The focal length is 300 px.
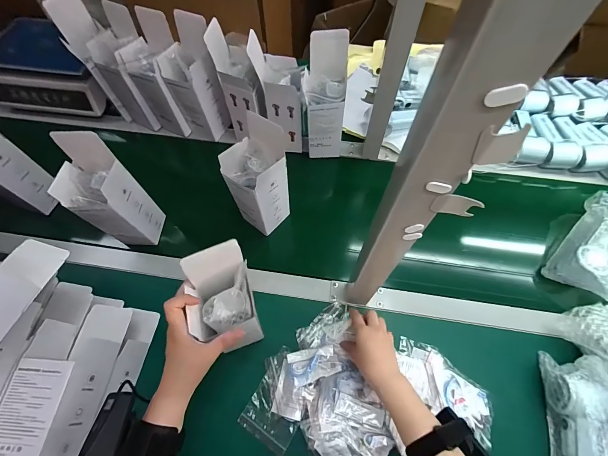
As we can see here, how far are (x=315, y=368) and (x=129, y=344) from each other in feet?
0.994

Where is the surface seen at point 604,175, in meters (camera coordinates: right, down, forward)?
(0.661, -0.116, 0.664)

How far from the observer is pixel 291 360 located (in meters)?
0.497

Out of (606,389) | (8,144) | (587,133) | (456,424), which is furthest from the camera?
(587,133)

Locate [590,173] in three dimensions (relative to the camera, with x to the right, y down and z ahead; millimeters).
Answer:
(633, -120, 667)

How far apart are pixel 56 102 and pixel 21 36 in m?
0.152

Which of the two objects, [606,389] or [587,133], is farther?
[587,133]

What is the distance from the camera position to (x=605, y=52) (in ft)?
3.215

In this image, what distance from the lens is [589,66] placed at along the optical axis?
103.4 centimetres

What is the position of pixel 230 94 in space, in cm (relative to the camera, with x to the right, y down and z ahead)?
(-14.8, -27.0, 61.1)

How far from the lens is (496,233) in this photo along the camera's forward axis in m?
0.920

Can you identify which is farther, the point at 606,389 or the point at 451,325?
the point at 451,325

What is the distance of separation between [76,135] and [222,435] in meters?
0.520

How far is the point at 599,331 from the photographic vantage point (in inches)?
17.89

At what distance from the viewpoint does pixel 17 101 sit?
75.0 centimetres

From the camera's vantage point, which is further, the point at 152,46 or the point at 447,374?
the point at 152,46

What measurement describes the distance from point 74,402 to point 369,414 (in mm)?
399

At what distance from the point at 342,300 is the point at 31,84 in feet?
2.850

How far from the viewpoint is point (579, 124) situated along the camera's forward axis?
0.700m

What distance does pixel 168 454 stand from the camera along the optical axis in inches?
12.95

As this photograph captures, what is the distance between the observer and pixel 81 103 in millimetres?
761

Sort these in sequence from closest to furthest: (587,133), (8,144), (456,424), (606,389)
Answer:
(456,424) < (606,389) < (8,144) < (587,133)

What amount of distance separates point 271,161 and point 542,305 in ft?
1.734
